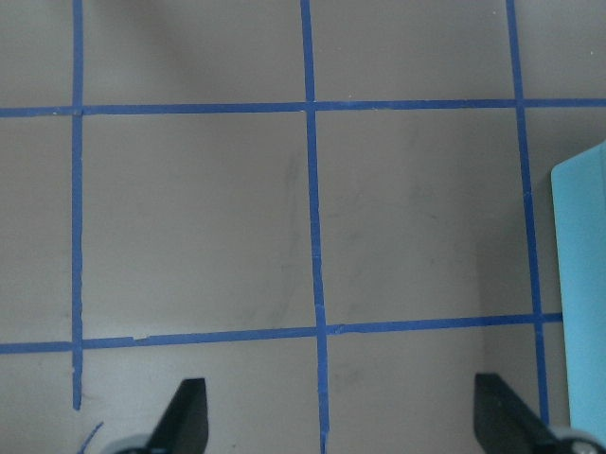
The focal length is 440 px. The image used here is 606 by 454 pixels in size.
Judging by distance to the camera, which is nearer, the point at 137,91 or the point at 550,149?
the point at 137,91

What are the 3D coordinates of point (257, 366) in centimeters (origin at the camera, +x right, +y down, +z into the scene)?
(-5.3, 14.7, 45.2)

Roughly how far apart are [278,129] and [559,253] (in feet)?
1.100

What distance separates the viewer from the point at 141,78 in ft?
1.515

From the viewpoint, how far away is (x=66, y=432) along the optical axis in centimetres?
43.4

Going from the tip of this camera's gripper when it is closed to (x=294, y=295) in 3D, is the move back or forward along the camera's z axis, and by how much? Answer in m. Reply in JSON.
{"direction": "forward", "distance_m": 0.300}

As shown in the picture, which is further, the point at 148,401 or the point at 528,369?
the point at 528,369

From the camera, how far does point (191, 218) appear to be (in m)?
0.456

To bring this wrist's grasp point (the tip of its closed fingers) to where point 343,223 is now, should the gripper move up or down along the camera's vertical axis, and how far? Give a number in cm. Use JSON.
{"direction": "up", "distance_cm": 6.1}

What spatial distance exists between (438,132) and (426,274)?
157mm

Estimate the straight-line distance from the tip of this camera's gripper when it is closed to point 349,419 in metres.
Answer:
0.331

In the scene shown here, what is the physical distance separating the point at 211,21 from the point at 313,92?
134 millimetres

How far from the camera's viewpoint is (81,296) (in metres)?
0.443

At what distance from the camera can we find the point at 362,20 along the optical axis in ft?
1.592

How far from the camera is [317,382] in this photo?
0.456 meters

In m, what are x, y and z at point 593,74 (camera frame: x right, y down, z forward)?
(0.329, -0.173, 0.502)

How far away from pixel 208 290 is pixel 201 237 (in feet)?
0.182

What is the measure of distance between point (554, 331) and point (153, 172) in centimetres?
46.5

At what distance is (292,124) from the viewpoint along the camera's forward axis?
471 mm

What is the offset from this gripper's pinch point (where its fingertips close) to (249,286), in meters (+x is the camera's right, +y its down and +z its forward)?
(-0.072, 0.005, 0.297)

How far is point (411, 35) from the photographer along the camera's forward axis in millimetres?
488

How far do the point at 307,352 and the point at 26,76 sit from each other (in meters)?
0.410

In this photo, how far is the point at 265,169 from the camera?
466 millimetres

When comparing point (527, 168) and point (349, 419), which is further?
point (527, 168)

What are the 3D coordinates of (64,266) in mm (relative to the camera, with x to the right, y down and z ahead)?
(-247, 43, 443)
